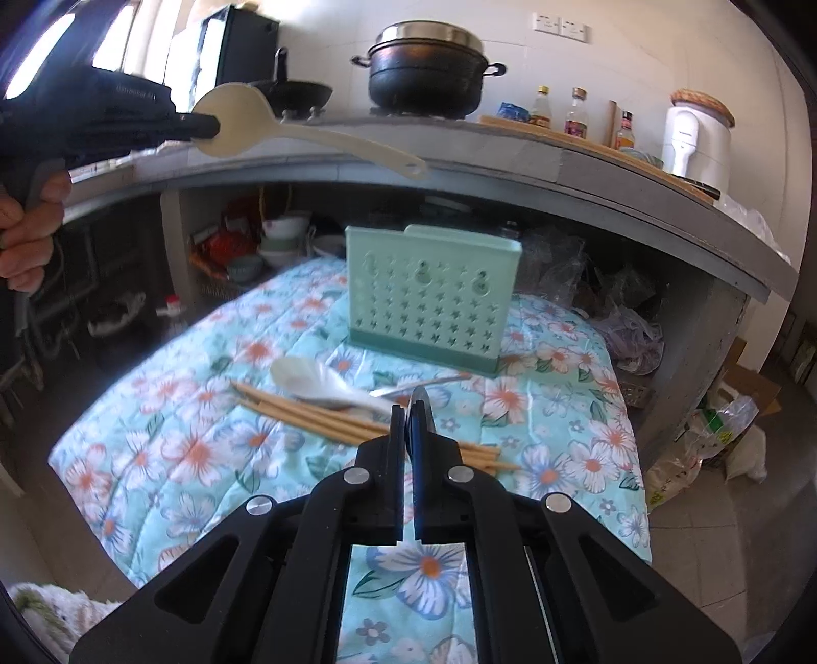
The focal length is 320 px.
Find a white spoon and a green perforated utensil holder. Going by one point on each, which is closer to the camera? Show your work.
White spoon: at (248, 120), depth: about 16.0 cm
Green perforated utensil holder: at (429, 293), depth: about 32.5 cm
Comparison: 16.0 < 32.5
Closer: white spoon
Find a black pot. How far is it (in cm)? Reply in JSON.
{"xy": [421, 77], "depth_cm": 47.8}
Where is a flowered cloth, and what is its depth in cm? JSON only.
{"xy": [166, 455], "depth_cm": 19.0}
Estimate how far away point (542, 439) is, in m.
0.266
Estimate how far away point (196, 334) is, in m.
0.342
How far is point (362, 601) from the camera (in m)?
0.134
